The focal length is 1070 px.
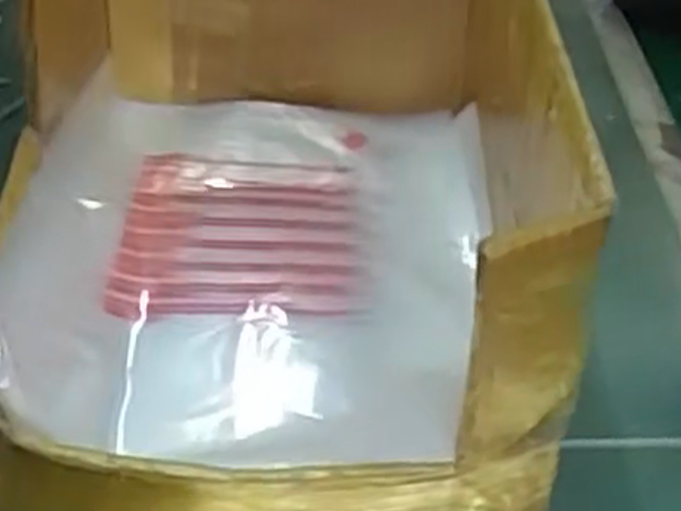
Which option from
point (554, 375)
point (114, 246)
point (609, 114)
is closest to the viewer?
point (554, 375)

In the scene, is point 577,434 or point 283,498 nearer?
point 283,498

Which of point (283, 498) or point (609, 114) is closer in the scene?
point (283, 498)

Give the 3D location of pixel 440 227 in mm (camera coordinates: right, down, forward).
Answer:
(71, -20, 764)

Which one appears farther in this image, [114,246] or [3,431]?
[114,246]

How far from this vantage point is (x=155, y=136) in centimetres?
82.8

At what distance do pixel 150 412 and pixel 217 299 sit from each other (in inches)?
4.16

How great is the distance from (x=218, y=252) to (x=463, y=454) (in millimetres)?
280

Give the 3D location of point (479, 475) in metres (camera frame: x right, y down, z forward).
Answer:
(0.072, 0.112, 0.552)

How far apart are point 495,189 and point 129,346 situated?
26.0cm

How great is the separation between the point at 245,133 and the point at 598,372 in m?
0.326

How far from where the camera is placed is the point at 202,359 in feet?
2.171

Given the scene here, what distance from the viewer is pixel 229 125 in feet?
2.770

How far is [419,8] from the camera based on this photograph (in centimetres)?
81.9

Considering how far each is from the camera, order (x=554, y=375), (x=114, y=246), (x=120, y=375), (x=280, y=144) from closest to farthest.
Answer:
1. (x=554, y=375)
2. (x=120, y=375)
3. (x=114, y=246)
4. (x=280, y=144)

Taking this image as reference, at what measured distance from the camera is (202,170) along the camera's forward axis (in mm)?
814

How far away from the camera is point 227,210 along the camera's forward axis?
0.793 metres

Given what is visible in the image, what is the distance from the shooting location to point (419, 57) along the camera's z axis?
857 millimetres

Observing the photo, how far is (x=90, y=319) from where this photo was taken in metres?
0.688

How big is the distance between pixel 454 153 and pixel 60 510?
15.73 inches

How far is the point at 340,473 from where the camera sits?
1.806 feet

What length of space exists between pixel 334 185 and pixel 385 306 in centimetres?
13.3

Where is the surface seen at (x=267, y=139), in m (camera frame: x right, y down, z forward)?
(-0.056, -0.090, 0.837)
